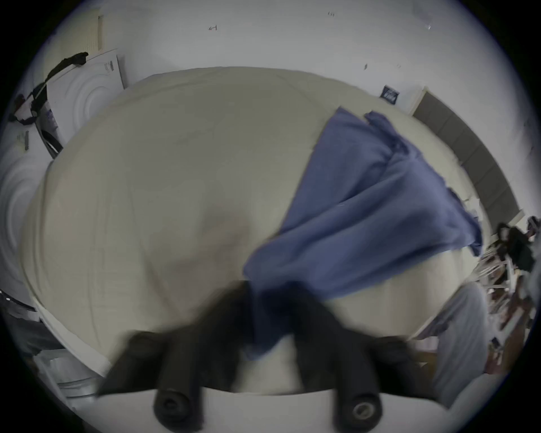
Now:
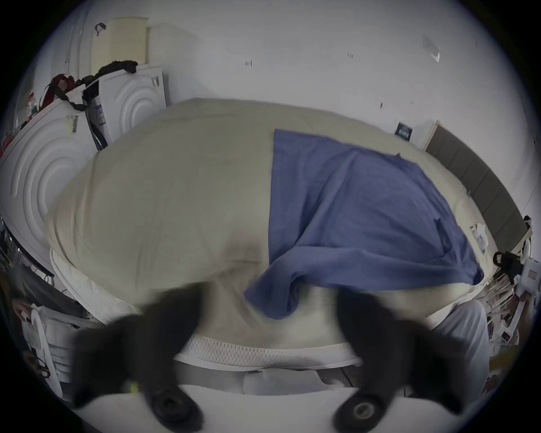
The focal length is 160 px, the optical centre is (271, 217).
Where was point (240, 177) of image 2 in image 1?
[197, 159]
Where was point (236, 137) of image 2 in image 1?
[195, 106]
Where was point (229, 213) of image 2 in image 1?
[182, 220]
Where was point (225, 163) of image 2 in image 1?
[177, 141]
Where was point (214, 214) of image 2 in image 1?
[162, 224]
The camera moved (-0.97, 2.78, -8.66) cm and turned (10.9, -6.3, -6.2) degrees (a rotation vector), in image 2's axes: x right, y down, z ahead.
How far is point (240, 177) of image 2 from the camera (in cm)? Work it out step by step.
Same point in image 1: (197, 159)
Lens distortion: too large to triangulate
Estimated depth ≈ 28.6 cm
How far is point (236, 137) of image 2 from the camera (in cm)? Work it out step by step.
Same point in image 1: (195, 106)
Lens distortion: too large to triangulate
Estimated depth ≈ 39.4 cm
